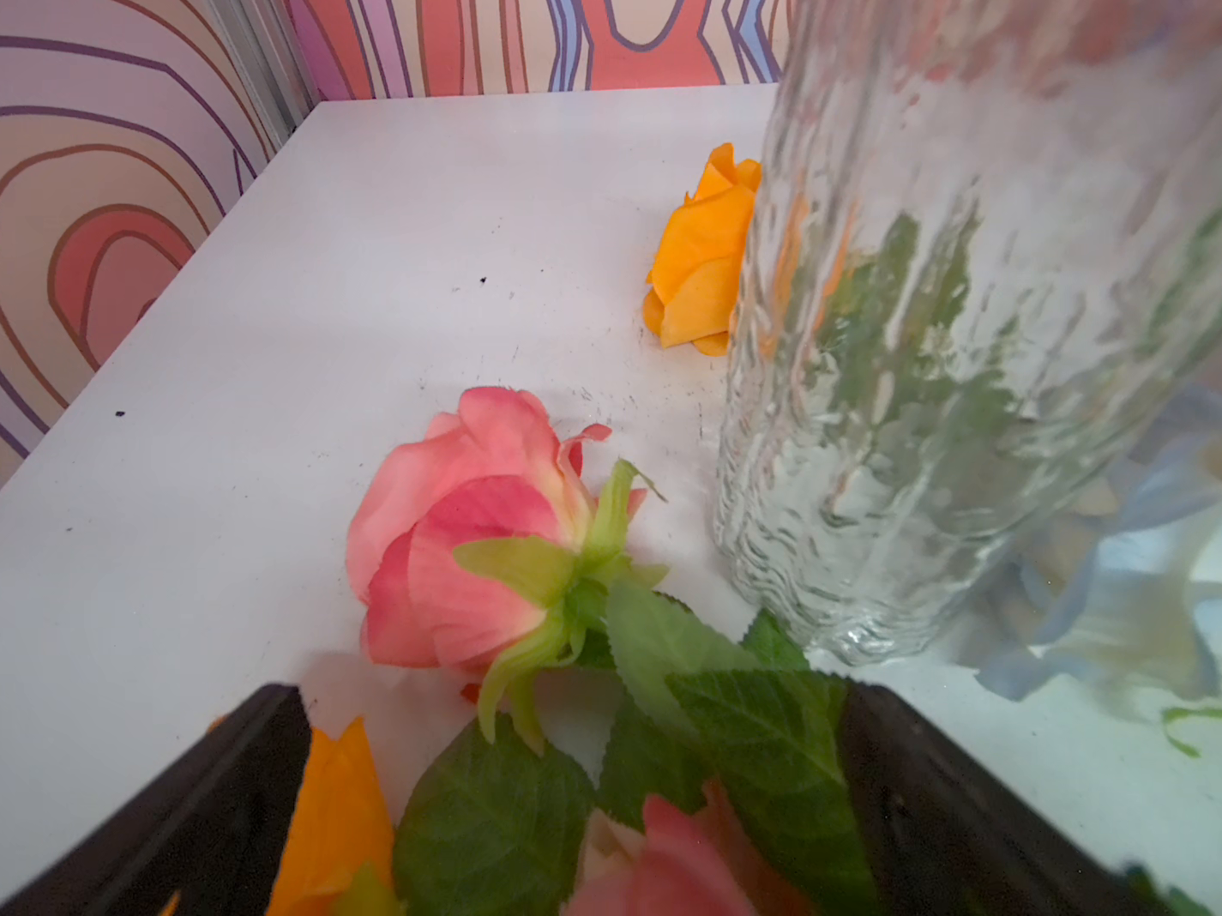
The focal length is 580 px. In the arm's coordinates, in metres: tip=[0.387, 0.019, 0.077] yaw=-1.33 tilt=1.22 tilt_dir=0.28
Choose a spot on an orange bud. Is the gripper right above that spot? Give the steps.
Orange bud: pixel (698, 261)
Going straight down, the gripper lands at: (594, 800)
Error right in the picture ≈ 0.047 m
Error up in the picture ≈ 0.154 m
Picture right, in the arm's axes = (cos(yaw), sin(yaw)) = (cos(-1.33), sin(-1.33)) = (0.238, -0.971)
Picture up, in the arm's axes = (-sin(yaw), cos(yaw)) = (0.971, 0.238)
Move = error right * picture right + error up * picture up = 0.047 * (0.238, -0.971) + 0.154 * (0.971, 0.238) = (0.161, -0.009) m
Target = tip + move = (0.387, 0.019) + (0.161, -0.009) = (0.548, 0.010) m
Distance to move = sqrt(0.161^2 + (-0.009)^2) = 0.161 m
Lined up (within 0.02 m)? 0.161 >= 0.02, so no
